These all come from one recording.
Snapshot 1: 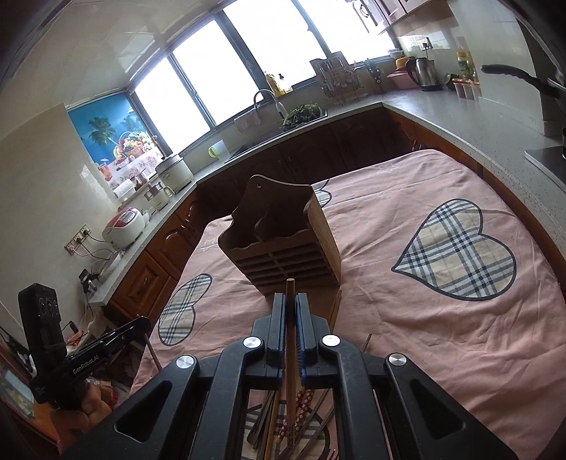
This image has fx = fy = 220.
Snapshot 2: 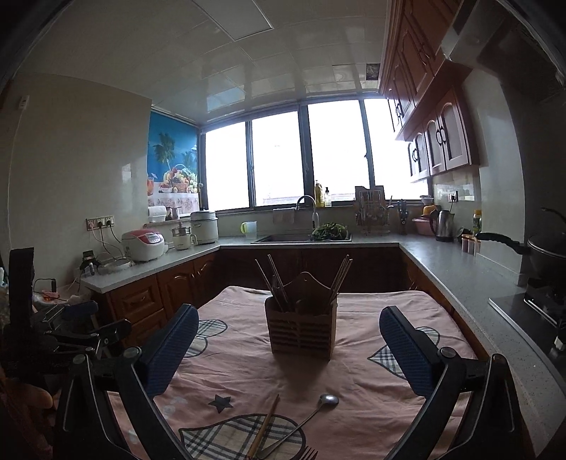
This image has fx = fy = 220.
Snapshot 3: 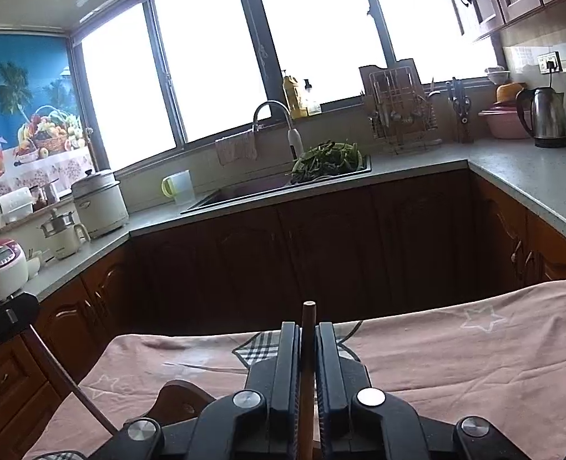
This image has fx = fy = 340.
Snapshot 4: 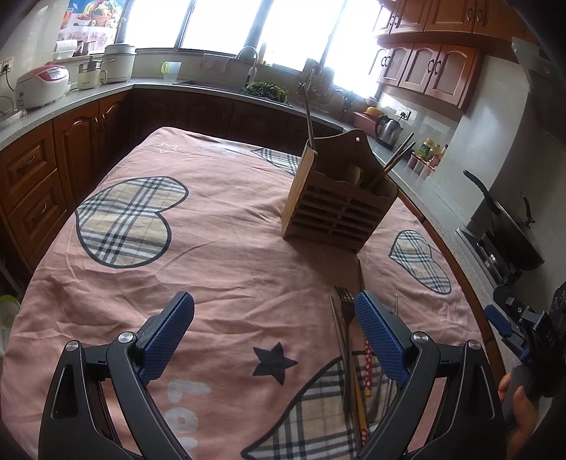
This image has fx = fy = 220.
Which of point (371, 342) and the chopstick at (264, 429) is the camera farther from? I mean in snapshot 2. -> point (371, 342)
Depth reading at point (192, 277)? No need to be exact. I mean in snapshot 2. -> approximately 145 centimeters
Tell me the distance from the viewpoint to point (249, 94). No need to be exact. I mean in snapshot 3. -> approximately 186 centimeters
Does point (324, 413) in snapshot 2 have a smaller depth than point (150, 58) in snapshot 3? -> yes
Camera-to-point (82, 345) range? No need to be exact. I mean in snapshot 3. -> approximately 106 centimeters
